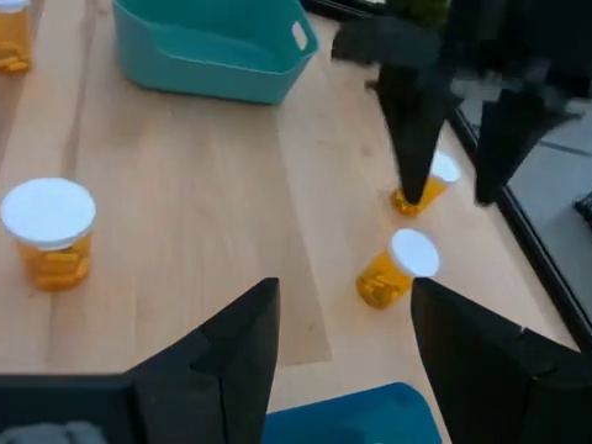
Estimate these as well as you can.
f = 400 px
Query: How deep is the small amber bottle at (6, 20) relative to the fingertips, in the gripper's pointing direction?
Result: Looks like 247 mm.
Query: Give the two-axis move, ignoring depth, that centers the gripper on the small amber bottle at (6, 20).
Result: You'd go 244 mm left and 95 mm up.
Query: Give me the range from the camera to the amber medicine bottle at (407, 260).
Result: The depth is 304 mm.
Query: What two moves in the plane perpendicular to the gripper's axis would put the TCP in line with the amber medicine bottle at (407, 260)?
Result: Move 65 mm right and 78 mm down.
